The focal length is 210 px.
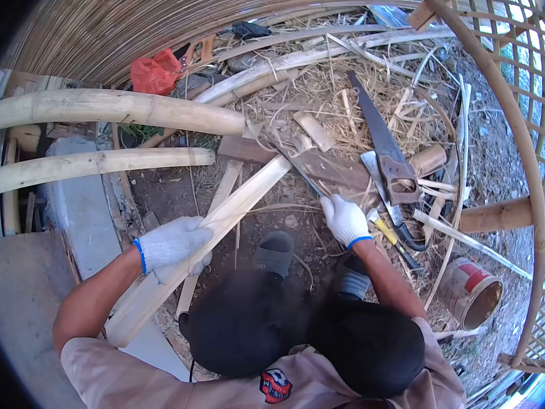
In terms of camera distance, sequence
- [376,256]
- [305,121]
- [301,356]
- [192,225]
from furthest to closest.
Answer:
[305,121] > [376,256] > [192,225] > [301,356]

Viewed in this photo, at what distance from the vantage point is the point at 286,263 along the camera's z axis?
575 mm

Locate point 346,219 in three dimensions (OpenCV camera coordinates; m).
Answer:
(0.167, 0.034, 0.453)

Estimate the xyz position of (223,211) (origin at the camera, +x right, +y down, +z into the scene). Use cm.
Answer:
(-9.4, 1.4, 39.4)

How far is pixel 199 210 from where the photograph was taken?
60.6 centimetres

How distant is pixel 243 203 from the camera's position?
42.3 centimetres

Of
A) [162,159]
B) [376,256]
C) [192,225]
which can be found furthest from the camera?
[162,159]

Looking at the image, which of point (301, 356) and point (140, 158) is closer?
point (301, 356)

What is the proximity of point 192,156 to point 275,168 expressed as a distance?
9.35 inches

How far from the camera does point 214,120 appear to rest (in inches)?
20.89

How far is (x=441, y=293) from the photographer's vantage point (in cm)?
45.8

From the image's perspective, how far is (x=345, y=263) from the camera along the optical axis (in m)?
0.54

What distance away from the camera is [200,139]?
2.028 feet

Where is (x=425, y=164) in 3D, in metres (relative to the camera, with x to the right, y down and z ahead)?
(0.410, -0.108, 0.449)

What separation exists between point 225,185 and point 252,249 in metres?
0.20

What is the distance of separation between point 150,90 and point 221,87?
0.25m

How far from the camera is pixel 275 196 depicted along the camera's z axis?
58.4cm

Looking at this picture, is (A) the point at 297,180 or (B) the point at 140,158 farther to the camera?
(A) the point at 297,180

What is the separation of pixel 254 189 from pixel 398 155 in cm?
38.1

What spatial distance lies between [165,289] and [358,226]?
410 millimetres

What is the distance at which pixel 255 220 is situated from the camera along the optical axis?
2.027 feet

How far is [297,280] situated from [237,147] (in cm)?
41.6

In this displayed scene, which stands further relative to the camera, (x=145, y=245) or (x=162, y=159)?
(x=162, y=159)
